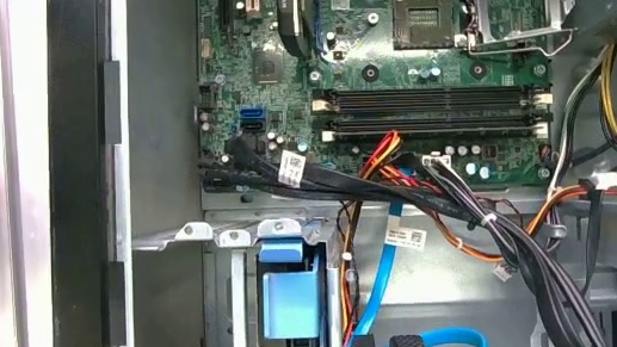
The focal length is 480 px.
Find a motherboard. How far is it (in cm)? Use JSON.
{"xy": [341, 32], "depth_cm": 33.1}
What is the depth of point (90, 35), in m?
0.17
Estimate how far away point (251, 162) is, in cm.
26.9
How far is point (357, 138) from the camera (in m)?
0.32
